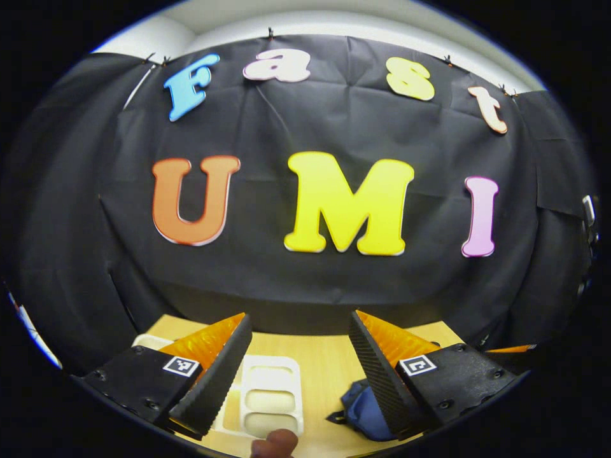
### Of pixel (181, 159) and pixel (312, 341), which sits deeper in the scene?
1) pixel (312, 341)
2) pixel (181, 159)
1)

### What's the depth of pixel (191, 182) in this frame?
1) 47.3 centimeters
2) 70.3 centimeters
1)

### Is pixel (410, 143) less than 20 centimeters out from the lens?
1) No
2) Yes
1)

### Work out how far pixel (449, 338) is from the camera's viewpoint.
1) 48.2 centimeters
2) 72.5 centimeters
1)

